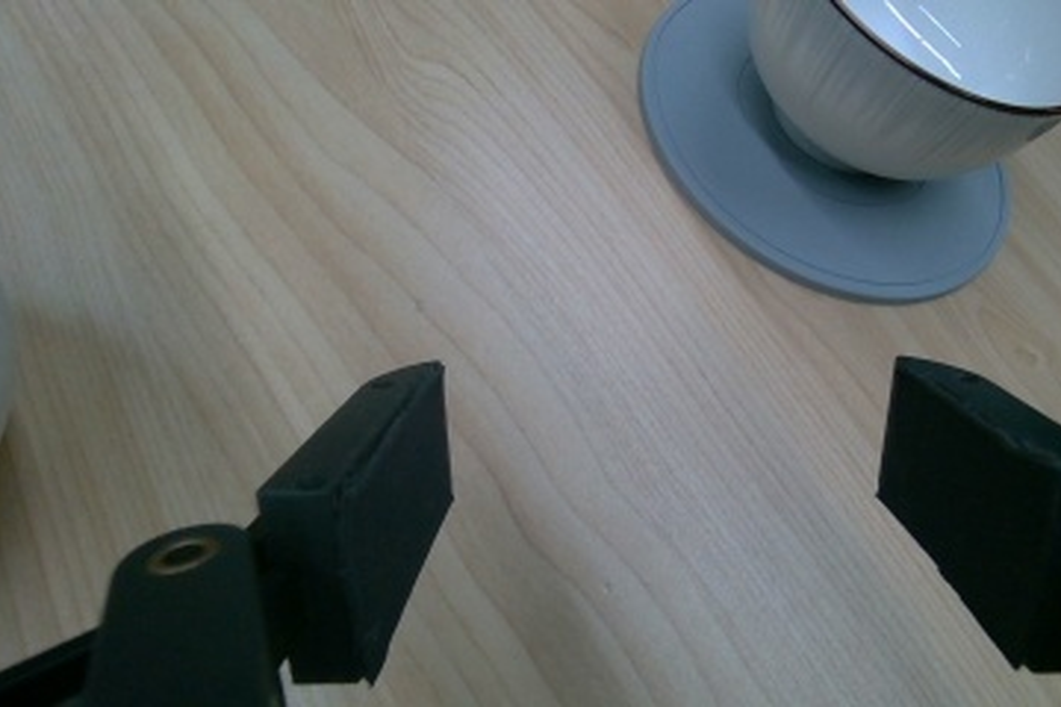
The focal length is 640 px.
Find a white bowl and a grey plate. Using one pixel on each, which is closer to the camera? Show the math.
White bowl: pixel (918, 83), depth ≈ 17.2 cm
Grey plate: pixel (873, 240), depth ≈ 23.3 cm
Depths: 17.2 < 23.3
Closer: white bowl
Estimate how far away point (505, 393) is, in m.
0.177
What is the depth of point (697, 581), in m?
0.170
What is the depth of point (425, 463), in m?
0.087
